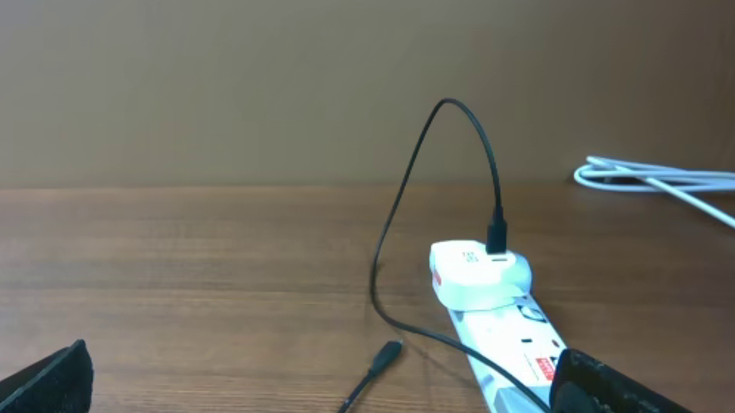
How far is the spot at (158, 67) from where the picture was taken in cm? Format: JSON Answer: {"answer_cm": 56}
For the spot at (266, 52) and the spot at (422, 344), which is farther from the camera? Format: JSON Answer: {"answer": "spot at (266, 52)"}
Find the distance between the spot at (210, 192) and the camera. (Unit: cm) Format: JSON Answer: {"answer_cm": 61}
Need the farther of the spot at (284, 183) and the spot at (83, 338) from the camera. Format: JSON Answer: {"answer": "spot at (284, 183)"}
